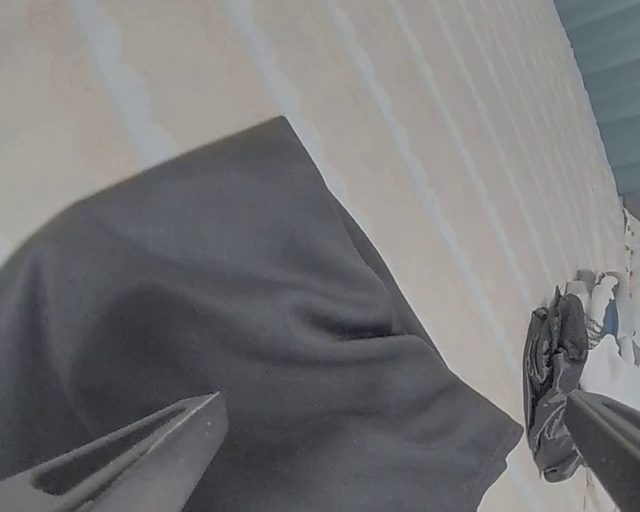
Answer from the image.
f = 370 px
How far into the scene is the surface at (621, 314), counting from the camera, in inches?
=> 16.9 inches
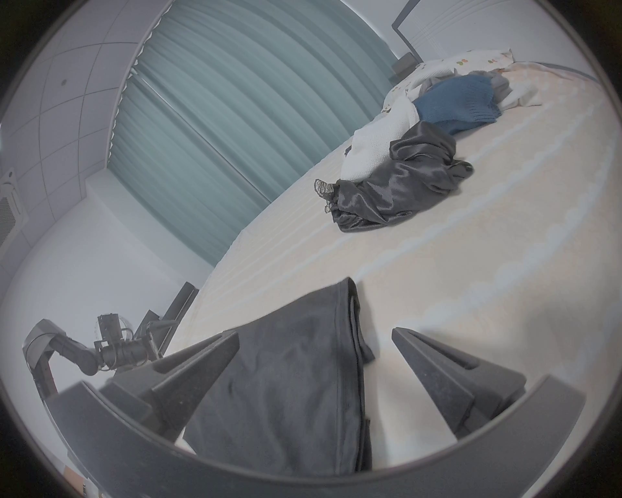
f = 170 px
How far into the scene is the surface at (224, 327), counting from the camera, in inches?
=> 13.6 inches
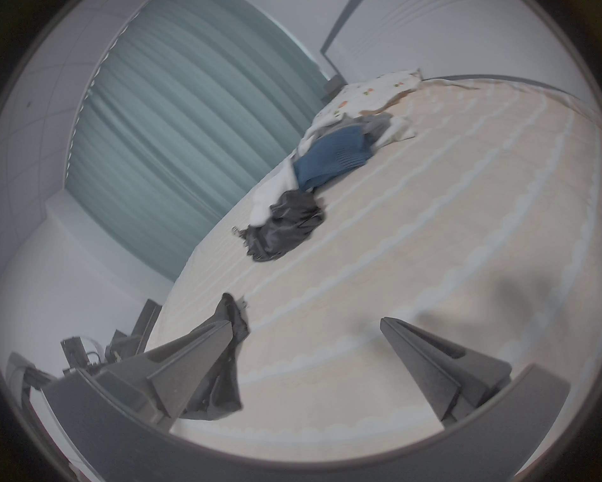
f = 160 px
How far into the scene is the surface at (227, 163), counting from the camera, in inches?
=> 54.7 inches
